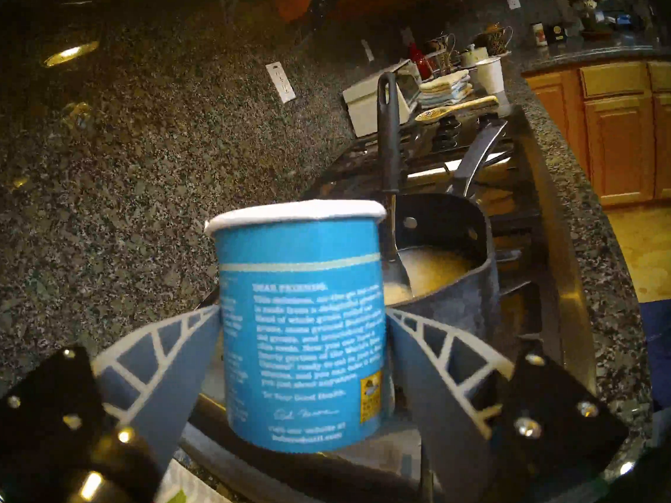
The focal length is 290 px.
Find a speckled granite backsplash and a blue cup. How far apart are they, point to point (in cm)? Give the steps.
Speckled granite backsplash: at (82, 177), depth ≈ 40.0 cm
Blue cup: at (302, 309), depth ≈ 8.6 cm
Difference in the image plane ≈ 35.7 cm
Depth difference = 40.0 − 8.6 = 31.4 cm
Straight-line distance = √(difference in the image plane² + depth difference²) = √(35.7² + 31.4²) = 47.5 cm
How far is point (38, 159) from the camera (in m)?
0.349
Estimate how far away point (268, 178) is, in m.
0.722
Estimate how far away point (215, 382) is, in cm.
33.3
